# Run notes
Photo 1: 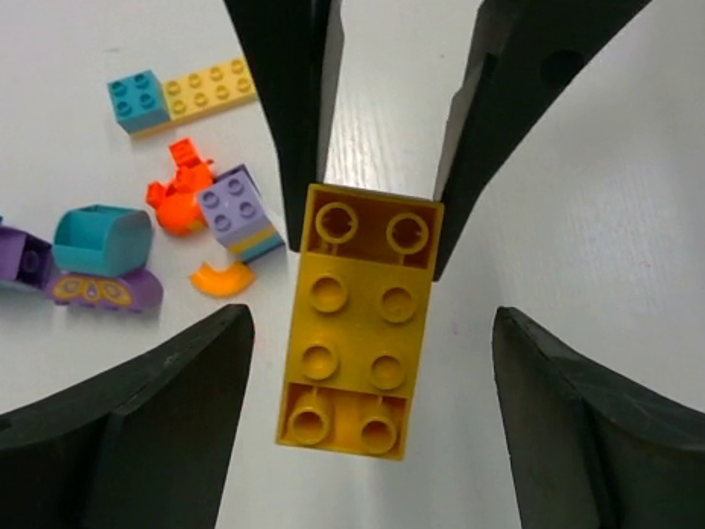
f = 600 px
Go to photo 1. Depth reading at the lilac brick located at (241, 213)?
33.8 cm.
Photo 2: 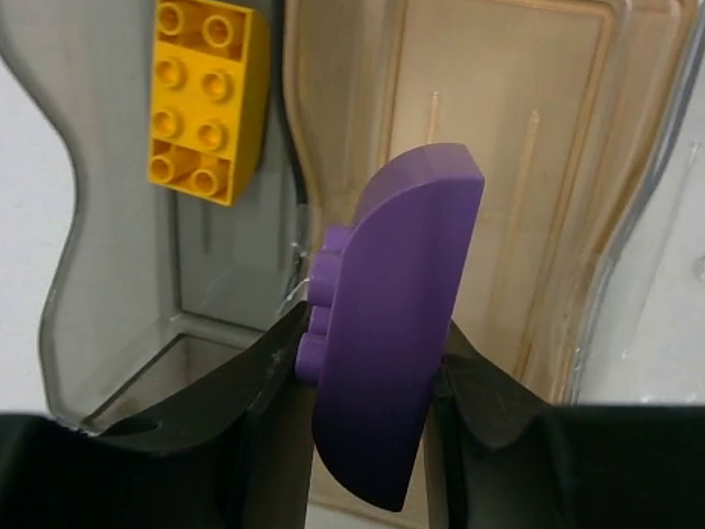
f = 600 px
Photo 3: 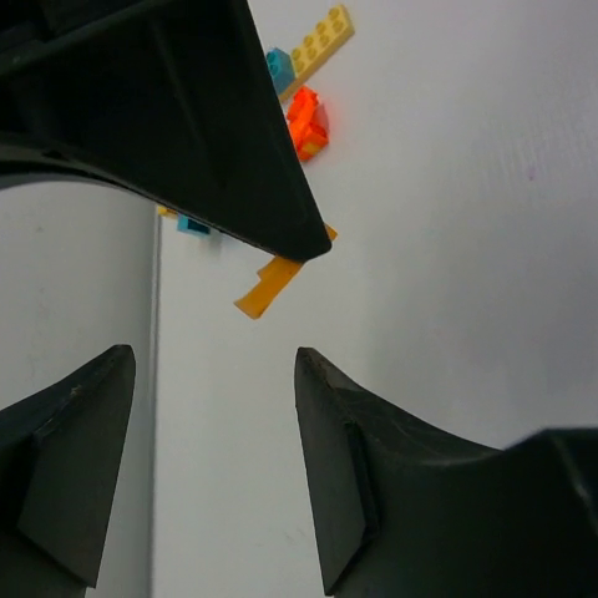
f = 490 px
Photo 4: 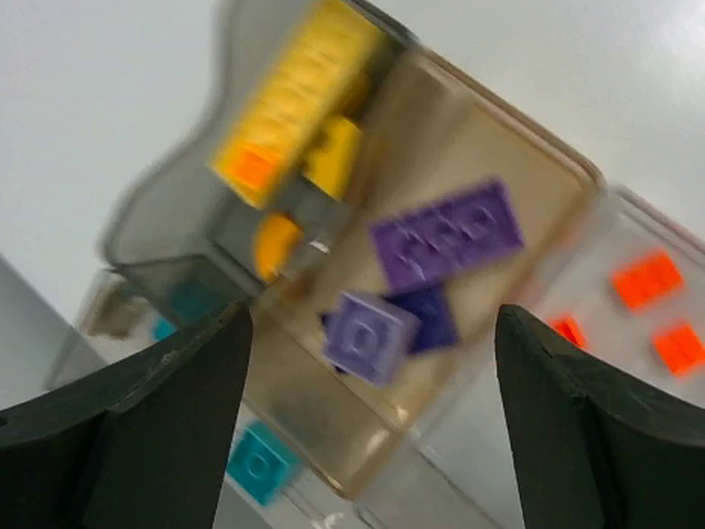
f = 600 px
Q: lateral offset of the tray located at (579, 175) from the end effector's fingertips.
Right by 8.5 cm.
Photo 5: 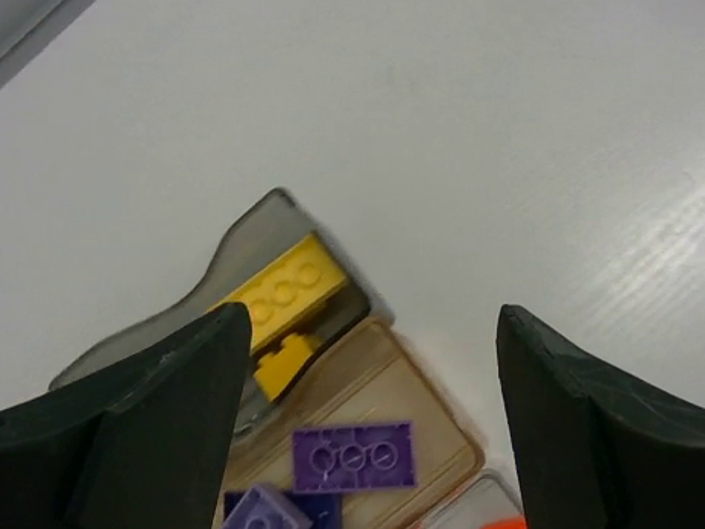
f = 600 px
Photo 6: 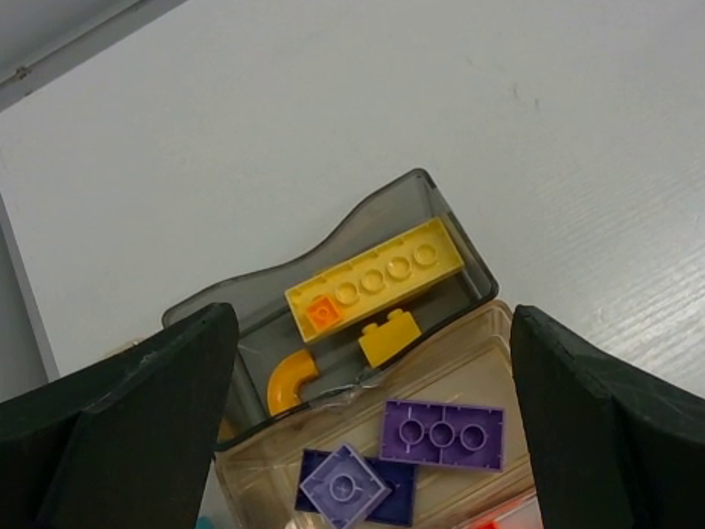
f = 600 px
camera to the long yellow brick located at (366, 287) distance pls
32.2 cm.
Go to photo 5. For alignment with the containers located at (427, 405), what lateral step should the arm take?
Right by 2.4 cm.
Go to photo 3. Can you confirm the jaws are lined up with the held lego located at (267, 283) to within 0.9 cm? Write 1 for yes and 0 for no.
0
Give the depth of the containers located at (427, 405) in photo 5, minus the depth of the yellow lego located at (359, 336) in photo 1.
17.3 cm.
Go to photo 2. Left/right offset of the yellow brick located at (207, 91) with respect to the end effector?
Left by 5.2 cm.
